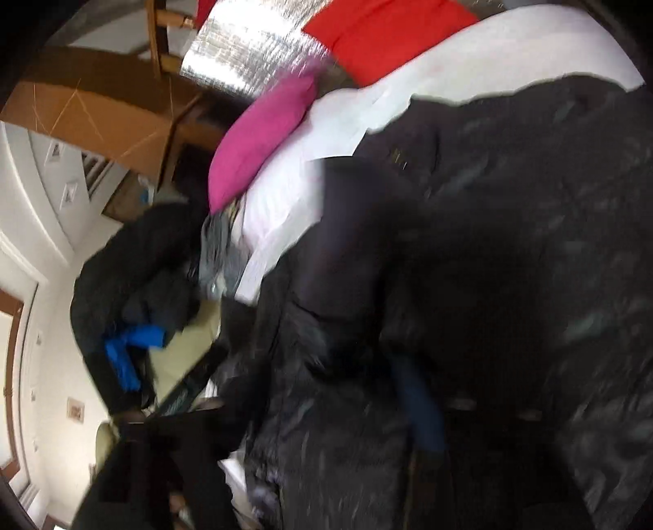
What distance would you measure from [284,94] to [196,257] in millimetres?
553

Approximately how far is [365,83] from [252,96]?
1.684 feet

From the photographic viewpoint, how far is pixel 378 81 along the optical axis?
438mm

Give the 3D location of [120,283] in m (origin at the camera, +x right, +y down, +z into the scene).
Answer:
(-0.608, -0.011, 0.542)

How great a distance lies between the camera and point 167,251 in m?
0.636

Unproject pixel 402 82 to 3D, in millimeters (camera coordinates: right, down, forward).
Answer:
(140, -399, 353)

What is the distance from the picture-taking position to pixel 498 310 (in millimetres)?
131

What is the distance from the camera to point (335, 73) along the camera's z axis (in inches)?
24.93

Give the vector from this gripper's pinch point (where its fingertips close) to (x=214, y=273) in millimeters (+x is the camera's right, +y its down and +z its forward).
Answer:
(-339, -76, 548)

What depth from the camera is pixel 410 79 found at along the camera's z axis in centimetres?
33.5

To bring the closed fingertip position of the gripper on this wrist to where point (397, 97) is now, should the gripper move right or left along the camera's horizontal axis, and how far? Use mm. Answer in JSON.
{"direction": "right", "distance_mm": 121}

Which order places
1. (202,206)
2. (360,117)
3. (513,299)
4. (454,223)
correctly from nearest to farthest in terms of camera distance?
(513,299) → (454,223) → (360,117) → (202,206)

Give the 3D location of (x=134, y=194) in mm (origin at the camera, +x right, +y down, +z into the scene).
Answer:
(-3763, -1792, 3497)

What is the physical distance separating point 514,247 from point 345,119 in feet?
1.488

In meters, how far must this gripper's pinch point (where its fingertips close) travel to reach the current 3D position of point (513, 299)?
0.116

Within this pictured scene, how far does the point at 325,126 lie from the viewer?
45.4 centimetres

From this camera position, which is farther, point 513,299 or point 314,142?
point 314,142

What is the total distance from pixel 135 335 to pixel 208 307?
0.896 ft

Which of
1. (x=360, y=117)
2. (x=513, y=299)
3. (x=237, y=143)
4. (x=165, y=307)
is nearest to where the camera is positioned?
(x=513, y=299)

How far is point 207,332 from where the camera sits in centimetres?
72.2

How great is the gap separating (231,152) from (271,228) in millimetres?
235

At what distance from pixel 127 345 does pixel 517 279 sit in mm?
914

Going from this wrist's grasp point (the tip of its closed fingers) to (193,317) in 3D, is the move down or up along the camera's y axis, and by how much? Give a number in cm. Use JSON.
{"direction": "down", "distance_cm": 5.6}

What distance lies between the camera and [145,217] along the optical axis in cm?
67.0

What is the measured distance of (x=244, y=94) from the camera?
715mm

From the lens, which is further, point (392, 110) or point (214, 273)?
point (214, 273)

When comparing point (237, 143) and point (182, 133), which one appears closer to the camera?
point (237, 143)
